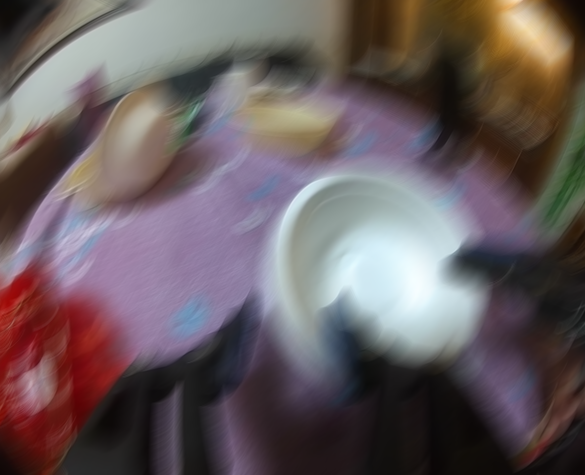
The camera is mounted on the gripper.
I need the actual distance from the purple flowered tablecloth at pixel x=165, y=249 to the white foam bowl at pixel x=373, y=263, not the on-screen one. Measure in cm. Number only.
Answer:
17.1
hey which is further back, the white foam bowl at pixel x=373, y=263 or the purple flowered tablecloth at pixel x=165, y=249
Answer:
purple flowered tablecloth
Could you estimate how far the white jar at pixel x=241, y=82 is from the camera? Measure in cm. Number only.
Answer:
38.8
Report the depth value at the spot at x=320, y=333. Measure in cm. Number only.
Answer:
10.9
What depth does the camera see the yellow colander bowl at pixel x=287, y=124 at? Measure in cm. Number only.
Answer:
22.7
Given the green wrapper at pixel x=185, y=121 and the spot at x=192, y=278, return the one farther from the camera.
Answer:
green wrapper at pixel x=185, y=121
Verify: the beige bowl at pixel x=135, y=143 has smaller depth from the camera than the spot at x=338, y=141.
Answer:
yes
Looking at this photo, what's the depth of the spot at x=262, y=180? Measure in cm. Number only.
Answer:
23.9
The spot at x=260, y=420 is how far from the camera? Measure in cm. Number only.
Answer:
9.5
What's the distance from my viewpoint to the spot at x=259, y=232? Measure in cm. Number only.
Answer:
18.9
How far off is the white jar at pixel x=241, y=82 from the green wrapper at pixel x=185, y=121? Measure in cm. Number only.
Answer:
19.1
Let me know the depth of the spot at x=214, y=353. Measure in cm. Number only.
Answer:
7.3
